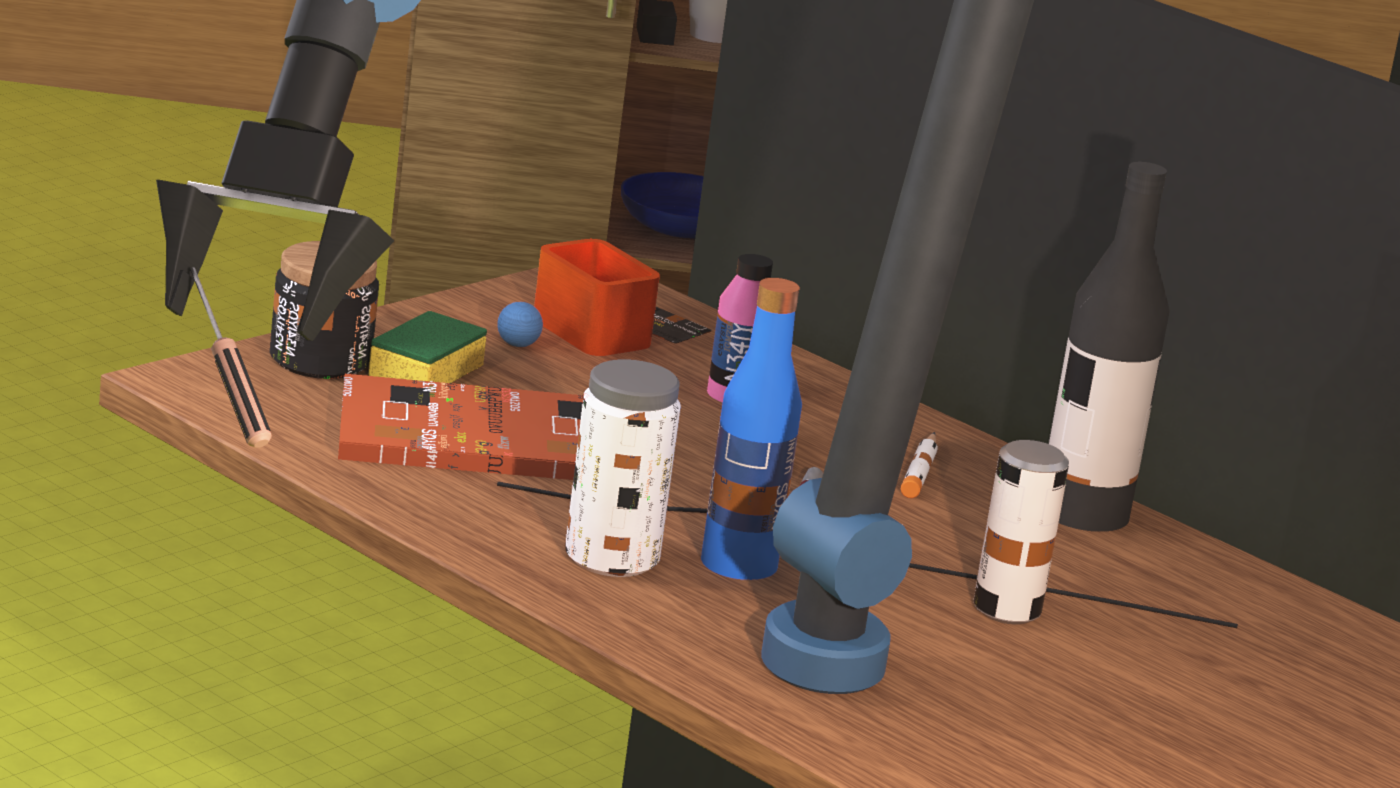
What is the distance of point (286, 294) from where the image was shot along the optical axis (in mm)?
2840

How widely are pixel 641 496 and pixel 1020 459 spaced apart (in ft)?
0.935

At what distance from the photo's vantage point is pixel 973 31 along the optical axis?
2310 millimetres

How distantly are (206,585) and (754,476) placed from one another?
1.508 metres

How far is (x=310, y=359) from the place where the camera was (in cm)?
284.9

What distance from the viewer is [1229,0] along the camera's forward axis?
5.448 meters

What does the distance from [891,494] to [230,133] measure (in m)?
3.150

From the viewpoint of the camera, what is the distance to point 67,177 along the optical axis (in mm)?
5130

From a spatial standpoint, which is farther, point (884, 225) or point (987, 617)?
point (884, 225)

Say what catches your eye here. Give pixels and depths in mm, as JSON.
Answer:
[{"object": "sponge", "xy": [428, 349], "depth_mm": 2859}, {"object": "jar", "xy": [340, 332], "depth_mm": 2843}]

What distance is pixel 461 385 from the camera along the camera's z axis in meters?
2.847

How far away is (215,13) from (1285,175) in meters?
2.927

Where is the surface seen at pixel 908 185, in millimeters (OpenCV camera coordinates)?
(144, -144, 2357)

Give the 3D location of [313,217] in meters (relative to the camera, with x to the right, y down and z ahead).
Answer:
(-0.237, -0.108, 2.086)

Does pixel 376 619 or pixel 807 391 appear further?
pixel 376 619

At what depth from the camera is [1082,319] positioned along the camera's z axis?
2722 millimetres

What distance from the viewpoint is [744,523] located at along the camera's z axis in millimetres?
2588

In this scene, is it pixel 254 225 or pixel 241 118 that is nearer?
pixel 254 225
